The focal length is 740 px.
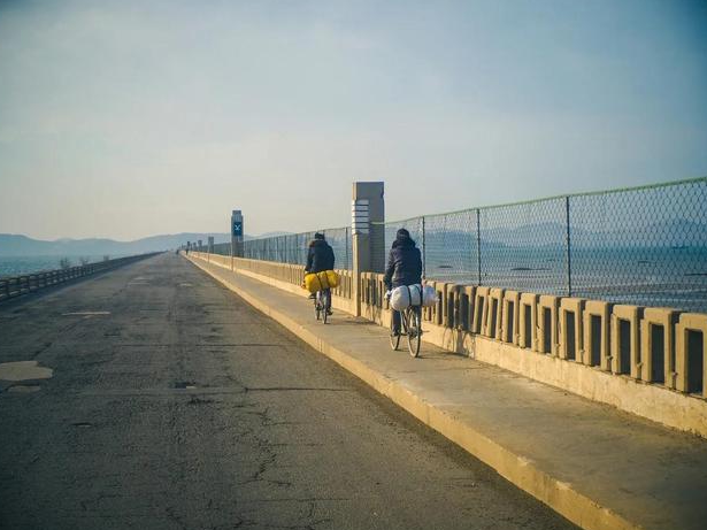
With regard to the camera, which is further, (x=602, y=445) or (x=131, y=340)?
(x=131, y=340)

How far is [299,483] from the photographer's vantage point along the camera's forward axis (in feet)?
19.5

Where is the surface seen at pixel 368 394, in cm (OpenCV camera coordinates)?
(20, 173, 984)

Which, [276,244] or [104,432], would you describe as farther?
[276,244]

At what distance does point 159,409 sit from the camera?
347 inches

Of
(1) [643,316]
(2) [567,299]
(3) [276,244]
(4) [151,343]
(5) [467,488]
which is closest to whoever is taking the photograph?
(5) [467,488]

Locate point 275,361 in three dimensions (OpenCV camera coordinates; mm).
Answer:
(-1365, 1686, 12910)

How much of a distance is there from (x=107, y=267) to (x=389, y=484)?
7173cm

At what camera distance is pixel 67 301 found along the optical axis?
1108 inches

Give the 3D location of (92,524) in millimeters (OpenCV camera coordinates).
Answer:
(-1773, 1765, 5014)

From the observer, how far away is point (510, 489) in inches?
229

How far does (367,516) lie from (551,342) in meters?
4.74

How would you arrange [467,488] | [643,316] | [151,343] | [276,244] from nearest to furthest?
[467,488] < [643,316] < [151,343] < [276,244]

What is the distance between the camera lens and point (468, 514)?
5219 mm

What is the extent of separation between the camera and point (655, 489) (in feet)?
16.8

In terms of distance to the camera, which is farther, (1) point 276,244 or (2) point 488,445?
(1) point 276,244

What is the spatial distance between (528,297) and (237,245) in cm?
5043

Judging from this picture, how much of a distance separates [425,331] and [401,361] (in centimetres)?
124

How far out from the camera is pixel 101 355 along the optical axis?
13348mm

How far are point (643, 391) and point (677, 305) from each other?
4510 millimetres

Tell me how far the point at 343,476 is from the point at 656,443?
2.71 metres

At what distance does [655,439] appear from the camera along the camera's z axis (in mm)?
6463

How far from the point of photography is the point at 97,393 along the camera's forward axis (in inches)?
385
